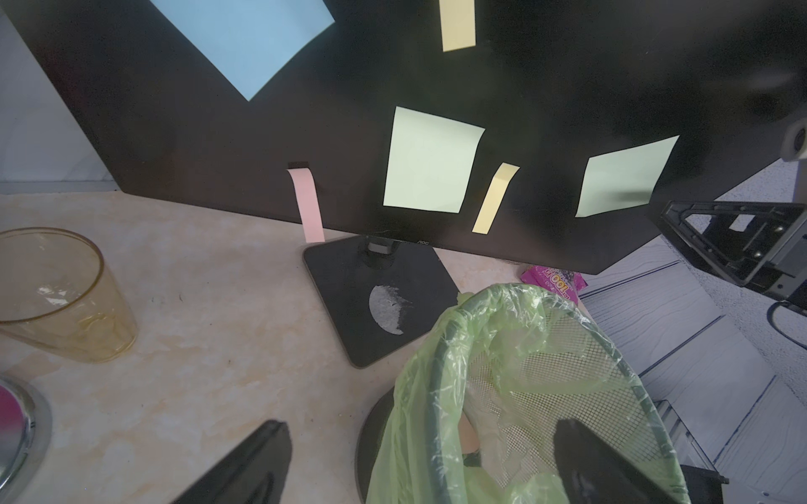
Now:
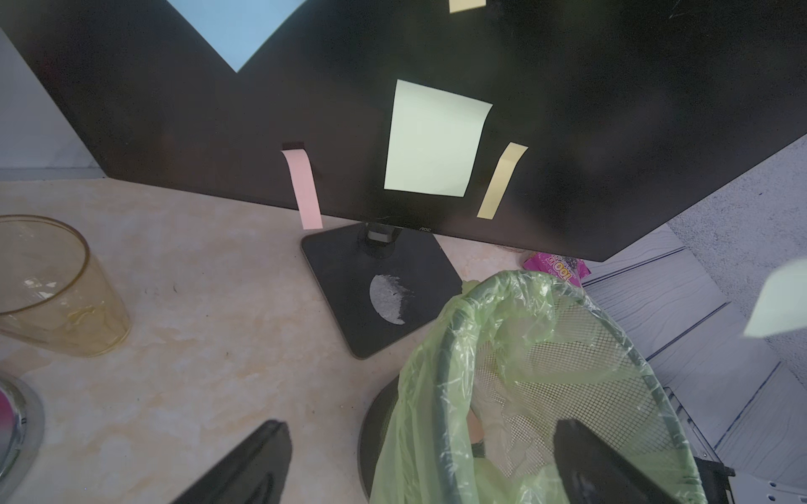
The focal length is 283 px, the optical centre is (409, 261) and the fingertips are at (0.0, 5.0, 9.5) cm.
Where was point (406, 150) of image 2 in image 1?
[404, 170]
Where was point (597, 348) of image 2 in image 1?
[587, 359]
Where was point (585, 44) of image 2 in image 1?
[570, 75]
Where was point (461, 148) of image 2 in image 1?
[456, 168]
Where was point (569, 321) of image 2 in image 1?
[561, 332]
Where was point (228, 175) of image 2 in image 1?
[236, 191]
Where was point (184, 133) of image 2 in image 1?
[196, 153]
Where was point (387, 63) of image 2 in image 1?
[388, 90]
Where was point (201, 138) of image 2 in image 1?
[212, 158]
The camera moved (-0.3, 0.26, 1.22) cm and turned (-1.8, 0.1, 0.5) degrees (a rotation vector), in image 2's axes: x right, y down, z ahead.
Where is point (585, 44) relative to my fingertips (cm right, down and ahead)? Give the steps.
Same point in image 1: (570, 75)
Lens distortion: small
Without the rotation = (570, 75) rotated by (1.8, -0.1, -0.5) degrees = (571, 61)
Parallax in y = 61 - 44 = 17 px
Pixels from centre = 61 - 261 = -200 px
Depth = (focal length · move down - pixels from centre · move ahead) / parallax = (283 · 0.26 - (-200) · 1.22) / 17 = (73.58 - (-244)) / 17 = 317.58 / 17 = 18.7 cm
Right of the camera ≈ 11.6 cm
Down from the camera ≈ -13.5 cm
From the fingertips = (right, down, depth) - fingertips = (11.6, -13.5, 18.7) - (0.0, 5.0, 9.5) = (11.6, -18.5, 9.2) cm
Would closing now pinch that exact spot? no
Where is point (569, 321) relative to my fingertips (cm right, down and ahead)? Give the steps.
Same point in image 1: (561, 332)
Lens distortion: small
Without the rotation = (561, 332) rotated by (1.8, -0.1, -0.5) degrees = (560, 321)
Parallax in x = 560 - 569 = -9 px, too small to triangulate
Depth by eye ≈ 27.2 cm
Right of the camera ≈ 15.4 cm
Down from the camera ≈ 5.4 cm
From the fingertips = (right, down, depth) - fingertips = (15.4, 5.4, 27.2) - (0.0, 5.0, 9.5) = (15.4, 0.4, 17.7) cm
Would closing now pinch that exact spot? no
